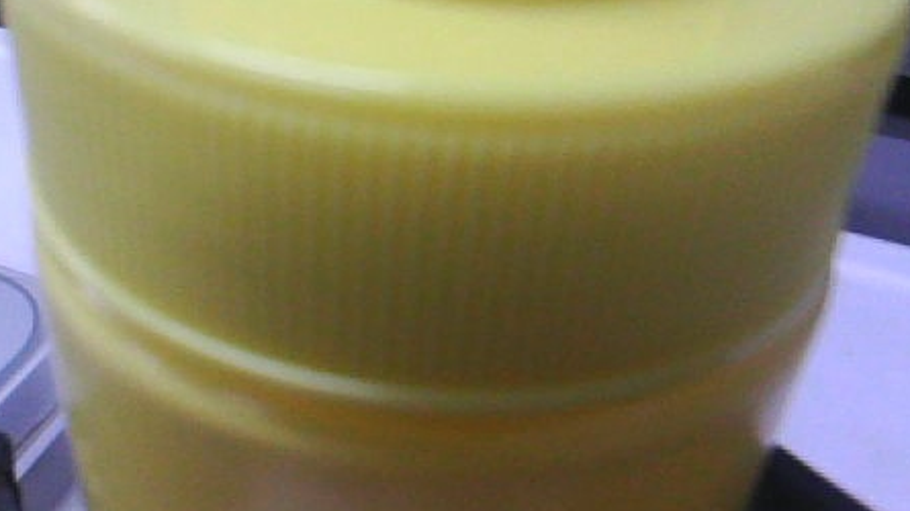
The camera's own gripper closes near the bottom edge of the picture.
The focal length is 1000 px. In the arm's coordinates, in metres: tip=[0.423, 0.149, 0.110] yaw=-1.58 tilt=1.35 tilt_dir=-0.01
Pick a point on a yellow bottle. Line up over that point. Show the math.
Yellow bottle: at (455, 84)
Where the gripper would land: (386, 506)
Offset right in the picture ≈ 0.003 m
Offset up in the picture ≈ -0.022 m (as if seen from straight overhead; perspective puts the point's pixel above the landing spot)
Picture right, in the arm's axes = (cos(yaw), sin(yaw)) = (cos(-1.58), sin(-1.58)) = (-0.009, -1.000)
Picture up, in the arm's axes = (-sin(yaw), cos(yaw)) = (1.000, -0.009)
Move = offset right * picture right + offset up * picture up = 0.003 * (-0.009, -1.000) + (-0.022) * (1.000, -0.009) = (-0.022, -0.003) m
Target = tip + move = (0.423, 0.149) + (-0.022, -0.003) = (0.401, 0.146) m
Distance to move = sqrt((-0.022)^2 + (-0.003)^2) = 0.022 m
Already lined up (within 0.02 m)? 0.022 >= 0.02, so no
